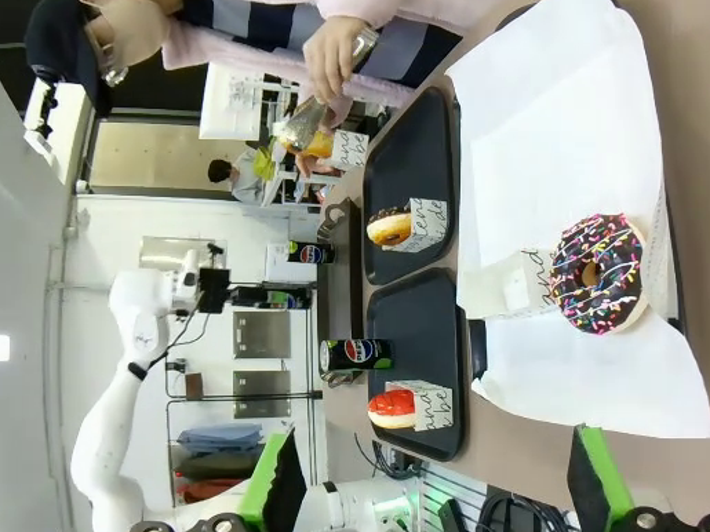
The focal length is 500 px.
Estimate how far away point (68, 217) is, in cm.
339.6
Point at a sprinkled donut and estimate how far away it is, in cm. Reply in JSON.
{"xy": [594, 272], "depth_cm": 35.2}
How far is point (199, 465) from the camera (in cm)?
330.8
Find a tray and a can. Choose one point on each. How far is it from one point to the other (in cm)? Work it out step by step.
Tray: at (414, 313), depth ≈ 70.2 cm
Can: at (350, 354), depth ≈ 73.2 cm
Offset across the image ≈ 11.1 cm
Depth offset = 73.2 − 70.2 = 3.0 cm
Total distance = √(offset across the image² + depth offset²) = √(11.1² + 3.0²) = 11.5 cm
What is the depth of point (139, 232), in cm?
360.9
